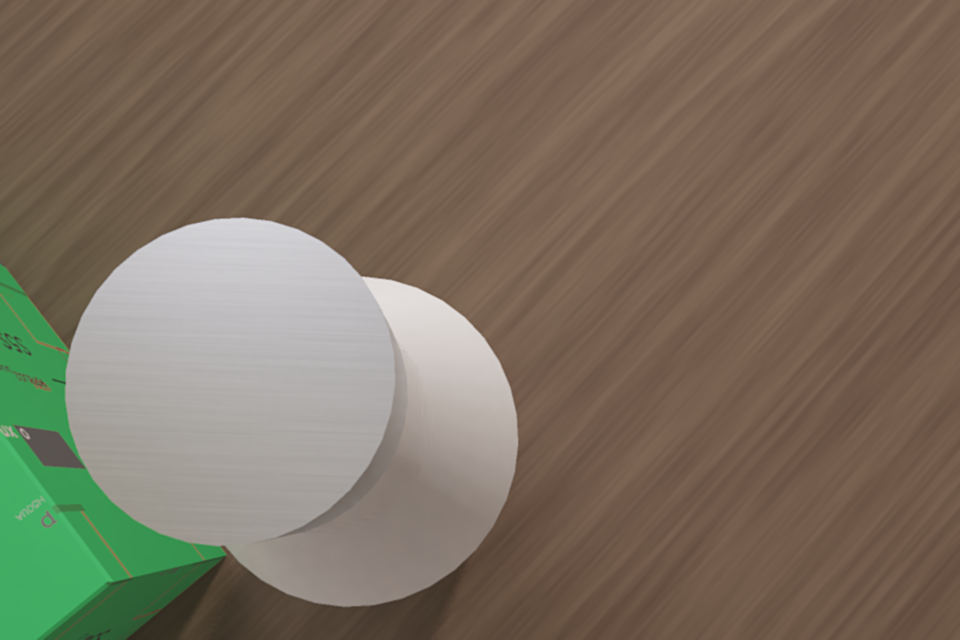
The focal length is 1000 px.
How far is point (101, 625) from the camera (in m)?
0.25
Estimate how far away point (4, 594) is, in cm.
21.3
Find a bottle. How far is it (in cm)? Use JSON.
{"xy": [292, 412], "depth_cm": 9.0}
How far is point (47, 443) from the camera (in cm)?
24.1
